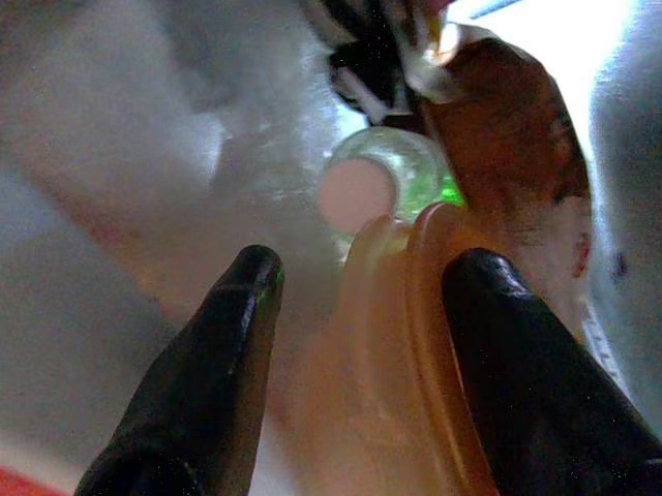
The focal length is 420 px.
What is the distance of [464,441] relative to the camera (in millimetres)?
78

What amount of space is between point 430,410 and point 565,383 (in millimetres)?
29

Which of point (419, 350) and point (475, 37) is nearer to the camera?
point (419, 350)

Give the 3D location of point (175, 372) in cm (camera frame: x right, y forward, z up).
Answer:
(-2.3, 6.1, -1.8)

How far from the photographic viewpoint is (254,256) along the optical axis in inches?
3.71

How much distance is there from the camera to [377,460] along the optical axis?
0.294ft

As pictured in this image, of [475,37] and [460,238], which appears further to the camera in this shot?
[475,37]

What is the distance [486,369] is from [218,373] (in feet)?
0.148

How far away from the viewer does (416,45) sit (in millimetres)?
237

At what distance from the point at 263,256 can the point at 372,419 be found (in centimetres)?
4.2

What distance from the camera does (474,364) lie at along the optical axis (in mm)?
79

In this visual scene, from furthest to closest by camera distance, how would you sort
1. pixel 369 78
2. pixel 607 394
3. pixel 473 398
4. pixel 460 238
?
pixel 369 78 > pixel 460 238 > pixel 473 398 > pixel 607 394

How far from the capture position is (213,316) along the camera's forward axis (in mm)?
71

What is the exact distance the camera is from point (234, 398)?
0.201 ft

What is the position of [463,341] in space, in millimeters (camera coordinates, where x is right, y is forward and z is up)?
(26, 84, -19)

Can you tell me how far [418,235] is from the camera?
0.106 m

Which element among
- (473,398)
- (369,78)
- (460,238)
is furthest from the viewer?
(369,78)

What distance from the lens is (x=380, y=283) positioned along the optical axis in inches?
3.97

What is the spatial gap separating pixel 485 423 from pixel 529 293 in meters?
0.025

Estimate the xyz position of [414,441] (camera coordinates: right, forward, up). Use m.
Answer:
(0.016, 0.083, -0.039)

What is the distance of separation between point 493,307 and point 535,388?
1.8 centimetres

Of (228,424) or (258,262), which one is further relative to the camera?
(258,262)
